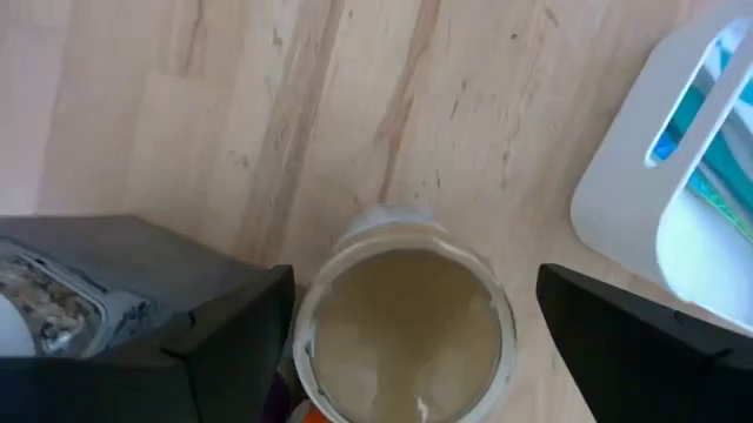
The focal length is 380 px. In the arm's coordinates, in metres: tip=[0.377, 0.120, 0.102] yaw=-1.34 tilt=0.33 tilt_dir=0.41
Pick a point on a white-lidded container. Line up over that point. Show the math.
White-lidded container: pixel (393, 234)
Spot straight below the gripper: (414, 278)
Gap right in the image ≈ -0.005 m
Gap up in the image ≈ 0.014 m
Image right, in the arm's axes = (cos(yaw), sin(yaw)) = (cos(-1.34), sin(-1.34)) = (0.229, -0.973)
Image up, in the arm's axes = (-sin(yaw), cos(yaw)) = (0.973, 0.229)
Move = gap right × image right + gap up × image up = -0.005 × (0.229, -0.973) + 0.014 × (0.973, 0.229) = (0.012, 0.008) m
Goal = tip + move = (0.377, 0.120) + (0.012, 0.008) = (0.389, 0.128) m
Length of the move = √(0.012² + 0.008²) = 0.014 m
Lined up already (within 0.02 m)? 0.014 < 0.02, so yes
